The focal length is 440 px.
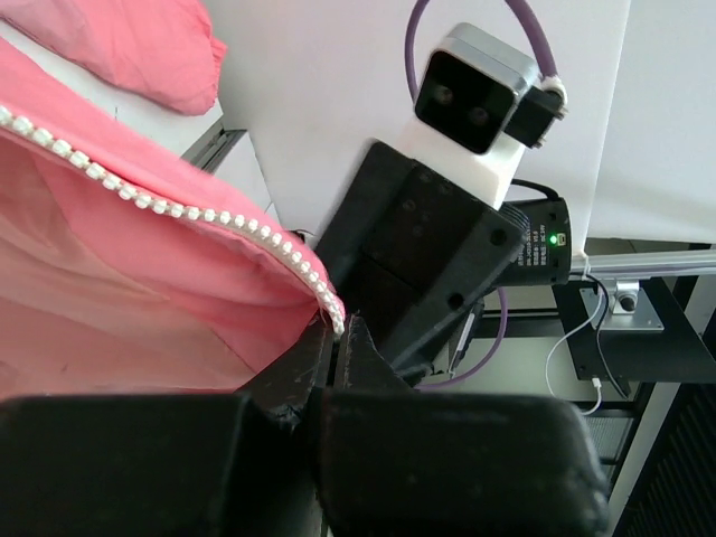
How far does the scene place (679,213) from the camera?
27.42 inches

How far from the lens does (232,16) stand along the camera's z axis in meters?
0.598

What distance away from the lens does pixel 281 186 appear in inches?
30.04

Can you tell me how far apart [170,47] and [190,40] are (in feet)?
0.114

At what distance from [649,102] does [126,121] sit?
660 millimetres

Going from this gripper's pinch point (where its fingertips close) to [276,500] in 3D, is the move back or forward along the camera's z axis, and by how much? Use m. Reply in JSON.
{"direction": "back", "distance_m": 0.094}

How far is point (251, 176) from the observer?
71.9 centimetres

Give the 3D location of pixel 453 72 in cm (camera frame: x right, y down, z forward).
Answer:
(3.9, -8.2, 17.8)

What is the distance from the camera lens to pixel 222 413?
0.118ft

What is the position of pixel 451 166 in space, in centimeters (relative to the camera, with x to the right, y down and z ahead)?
(4.3, -4.9, 20.3)

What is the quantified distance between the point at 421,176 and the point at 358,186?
1.11 inches

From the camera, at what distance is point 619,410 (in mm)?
3626

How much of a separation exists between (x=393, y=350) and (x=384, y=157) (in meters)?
0.084

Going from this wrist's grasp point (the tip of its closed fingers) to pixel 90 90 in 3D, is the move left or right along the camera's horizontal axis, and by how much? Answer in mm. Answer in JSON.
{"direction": "left", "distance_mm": 247}

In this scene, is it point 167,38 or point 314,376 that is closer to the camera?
point 314,376

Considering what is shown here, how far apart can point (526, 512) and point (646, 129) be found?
747 mm

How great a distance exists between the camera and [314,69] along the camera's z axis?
0.628 m

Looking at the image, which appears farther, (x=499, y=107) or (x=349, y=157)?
(x=349, y=157)

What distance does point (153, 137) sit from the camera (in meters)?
0.496

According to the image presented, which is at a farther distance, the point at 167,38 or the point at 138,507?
the point at 167,38

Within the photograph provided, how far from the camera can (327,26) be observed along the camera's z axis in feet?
1.928

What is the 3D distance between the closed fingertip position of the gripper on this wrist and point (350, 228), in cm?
5.4

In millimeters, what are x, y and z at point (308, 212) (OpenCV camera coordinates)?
(-89, -109, 788)

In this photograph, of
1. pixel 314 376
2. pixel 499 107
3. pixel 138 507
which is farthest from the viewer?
pixel 499 107

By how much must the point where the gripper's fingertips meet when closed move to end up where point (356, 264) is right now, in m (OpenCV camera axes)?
(0.005, -0.020, 0.048)

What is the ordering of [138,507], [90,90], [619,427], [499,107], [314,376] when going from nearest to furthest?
[138,507] < [314,376] < [499,107] < [90,90] < [619,427]

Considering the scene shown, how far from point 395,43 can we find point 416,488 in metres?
0.648
